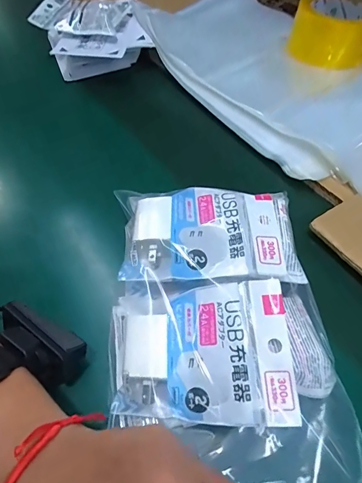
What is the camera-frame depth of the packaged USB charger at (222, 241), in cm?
30.4
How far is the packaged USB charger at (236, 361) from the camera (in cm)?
26.3
